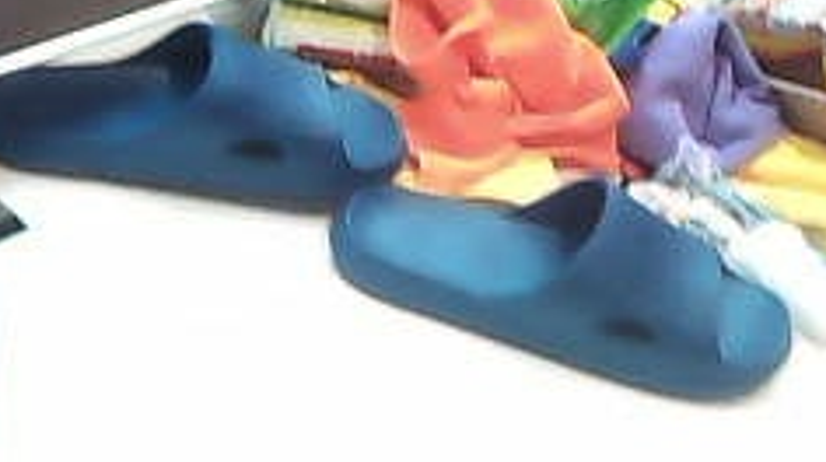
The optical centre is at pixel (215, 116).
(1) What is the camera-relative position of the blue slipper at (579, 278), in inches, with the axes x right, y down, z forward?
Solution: (8.3, 3.7, 36.0)
